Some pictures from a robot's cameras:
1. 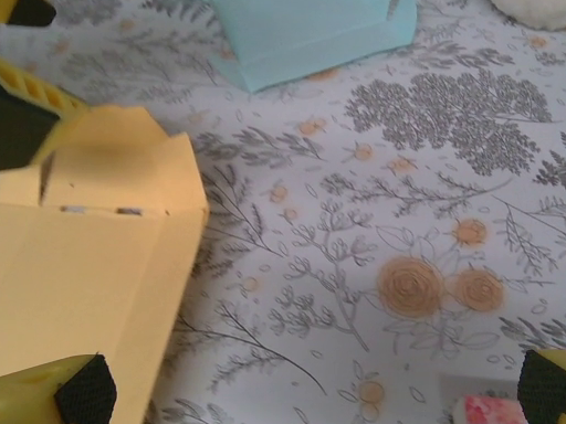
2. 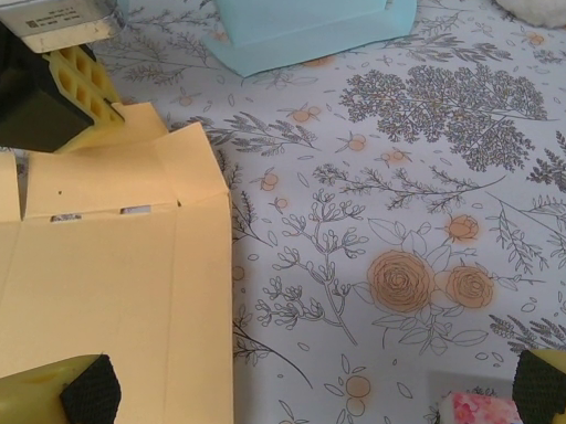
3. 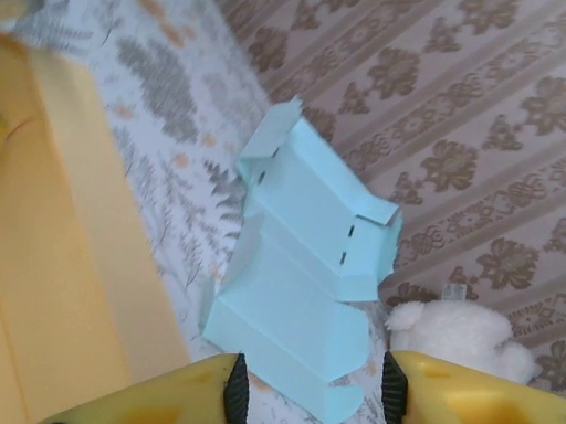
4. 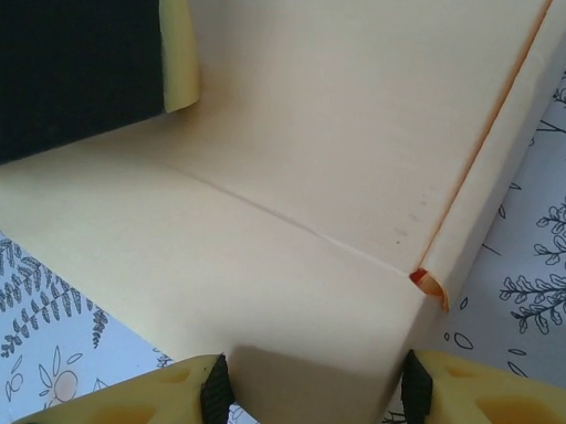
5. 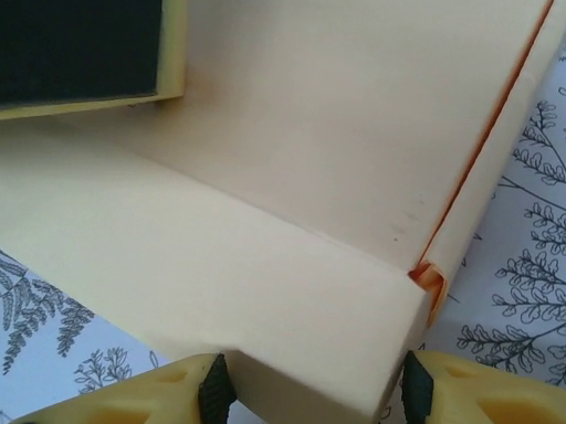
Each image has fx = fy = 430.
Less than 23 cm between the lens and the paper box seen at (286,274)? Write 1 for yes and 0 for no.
1

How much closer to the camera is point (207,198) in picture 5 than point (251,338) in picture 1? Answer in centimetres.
14.8 cm

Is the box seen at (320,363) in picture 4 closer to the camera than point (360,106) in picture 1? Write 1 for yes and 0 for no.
1

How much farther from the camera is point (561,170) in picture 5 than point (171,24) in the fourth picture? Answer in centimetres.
2.9 cm

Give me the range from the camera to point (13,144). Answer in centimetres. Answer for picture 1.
20.0 cm

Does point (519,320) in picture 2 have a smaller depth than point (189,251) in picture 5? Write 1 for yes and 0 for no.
0

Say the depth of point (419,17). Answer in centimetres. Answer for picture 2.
37.3 cm

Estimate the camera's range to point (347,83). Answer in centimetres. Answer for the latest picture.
10.2 cm

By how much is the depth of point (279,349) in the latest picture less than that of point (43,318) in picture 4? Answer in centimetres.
8.0 cm

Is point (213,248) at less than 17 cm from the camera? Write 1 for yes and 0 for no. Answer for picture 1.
0

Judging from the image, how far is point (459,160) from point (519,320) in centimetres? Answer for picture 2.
11.4 cm

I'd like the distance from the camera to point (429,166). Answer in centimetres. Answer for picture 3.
54.6 cm

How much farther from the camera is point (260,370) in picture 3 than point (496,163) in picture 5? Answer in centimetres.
24.9 cm

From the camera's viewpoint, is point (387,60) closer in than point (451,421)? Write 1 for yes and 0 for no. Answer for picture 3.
0

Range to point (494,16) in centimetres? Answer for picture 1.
37.7 cm

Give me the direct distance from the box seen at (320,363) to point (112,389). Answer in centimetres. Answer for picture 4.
3.9 cm

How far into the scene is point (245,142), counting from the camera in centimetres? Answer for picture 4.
10.4 cm

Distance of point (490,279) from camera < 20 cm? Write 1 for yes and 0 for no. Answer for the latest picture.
1

